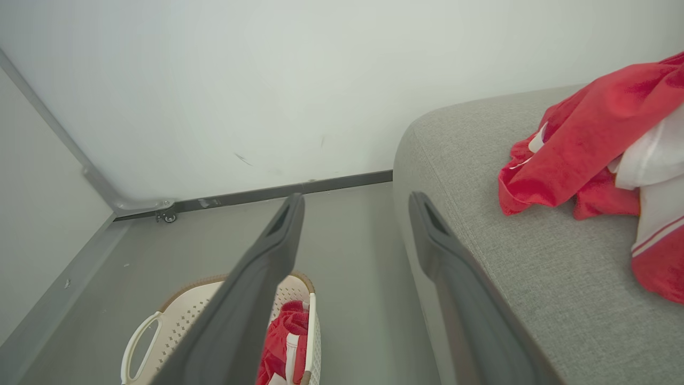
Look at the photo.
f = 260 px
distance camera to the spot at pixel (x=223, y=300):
6.8 cm.
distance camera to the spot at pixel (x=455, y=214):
31.7 cm.
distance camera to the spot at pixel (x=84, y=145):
80.2 cm.
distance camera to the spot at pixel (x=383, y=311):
59.3 cm.
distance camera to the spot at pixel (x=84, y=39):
62.0 cm.
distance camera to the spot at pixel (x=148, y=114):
74.3 cm.
